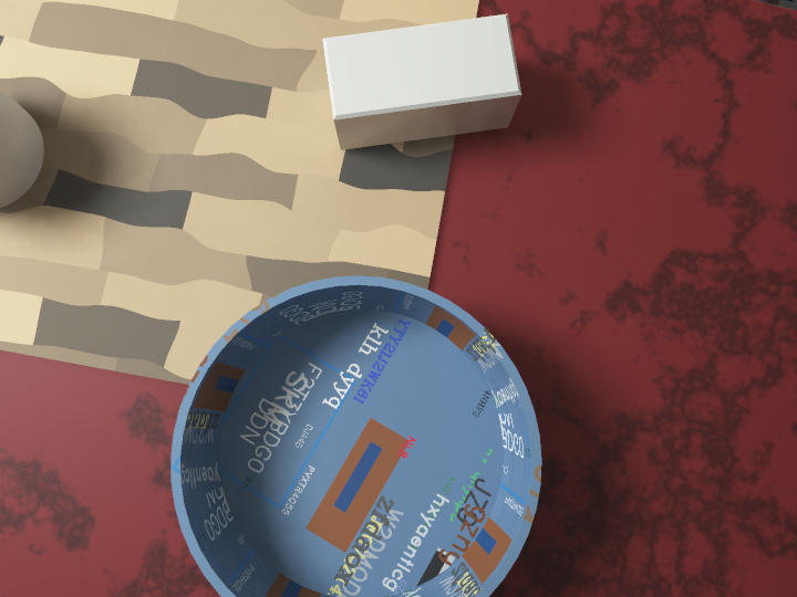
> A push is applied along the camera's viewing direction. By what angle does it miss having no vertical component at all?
83 deg
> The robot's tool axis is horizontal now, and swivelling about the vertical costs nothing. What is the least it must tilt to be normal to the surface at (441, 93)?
90 deg
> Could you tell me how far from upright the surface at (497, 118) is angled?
0 deg
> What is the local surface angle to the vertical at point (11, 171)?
2 deg
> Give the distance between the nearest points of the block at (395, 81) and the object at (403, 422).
7.1 centimetres
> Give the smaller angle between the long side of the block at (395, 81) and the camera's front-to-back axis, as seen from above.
82 deg
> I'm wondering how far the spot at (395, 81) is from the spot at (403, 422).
15.3 centimetres
